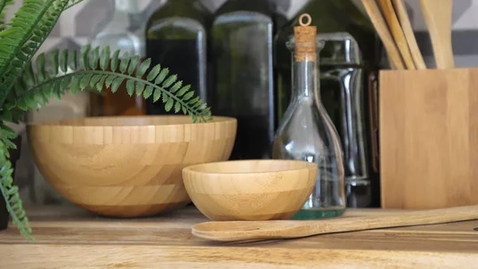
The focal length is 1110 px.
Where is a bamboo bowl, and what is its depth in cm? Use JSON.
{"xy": [127, 158], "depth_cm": 109.8}
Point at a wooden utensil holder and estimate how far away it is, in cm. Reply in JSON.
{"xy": [434, 137], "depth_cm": 116.2}
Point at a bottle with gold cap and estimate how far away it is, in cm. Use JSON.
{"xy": [246, 53], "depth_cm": 126.6}
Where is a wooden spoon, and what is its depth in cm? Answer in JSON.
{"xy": [338, 223], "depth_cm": 105.8}
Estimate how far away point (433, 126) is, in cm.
116.2
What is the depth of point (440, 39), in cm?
119.7
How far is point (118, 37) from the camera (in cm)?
131.8
